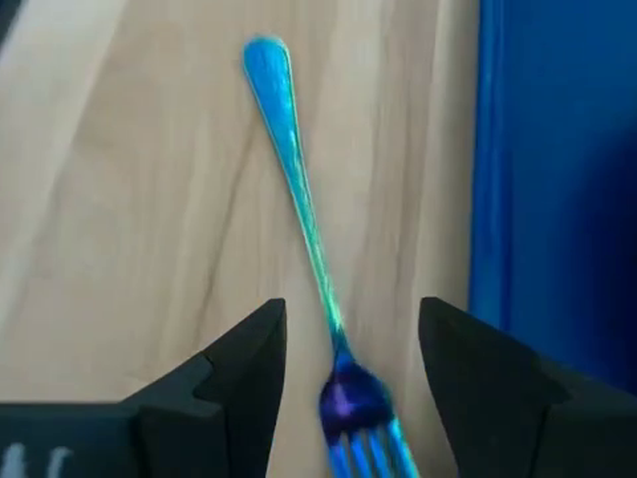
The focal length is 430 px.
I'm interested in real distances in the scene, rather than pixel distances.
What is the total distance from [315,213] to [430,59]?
91 millimetres

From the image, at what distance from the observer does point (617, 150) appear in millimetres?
181

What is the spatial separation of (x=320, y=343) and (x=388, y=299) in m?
0.029

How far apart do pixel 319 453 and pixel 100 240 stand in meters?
0.108

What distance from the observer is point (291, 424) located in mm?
141

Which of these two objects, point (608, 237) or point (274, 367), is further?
point (608, 237)

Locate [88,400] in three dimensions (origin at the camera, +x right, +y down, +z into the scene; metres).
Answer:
(-0.077, 0.054, 0.140)

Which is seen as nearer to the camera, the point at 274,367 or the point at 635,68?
the point at 274,367

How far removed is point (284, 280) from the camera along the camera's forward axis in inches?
6.17

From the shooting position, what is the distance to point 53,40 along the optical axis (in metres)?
0.186

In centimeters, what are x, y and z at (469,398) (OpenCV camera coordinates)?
(2.8, 2.9, 7.9)

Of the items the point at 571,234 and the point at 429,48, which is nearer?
the point at 571,234

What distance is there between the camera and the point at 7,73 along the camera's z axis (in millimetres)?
180

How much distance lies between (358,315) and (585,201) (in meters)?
0.103

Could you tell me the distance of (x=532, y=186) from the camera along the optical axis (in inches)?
6.82

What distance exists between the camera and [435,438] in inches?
5.58

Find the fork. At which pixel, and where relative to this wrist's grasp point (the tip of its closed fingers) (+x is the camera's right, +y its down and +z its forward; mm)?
(307, 227), offset (-13, -23, 54)

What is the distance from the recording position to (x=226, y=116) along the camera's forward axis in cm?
17.8
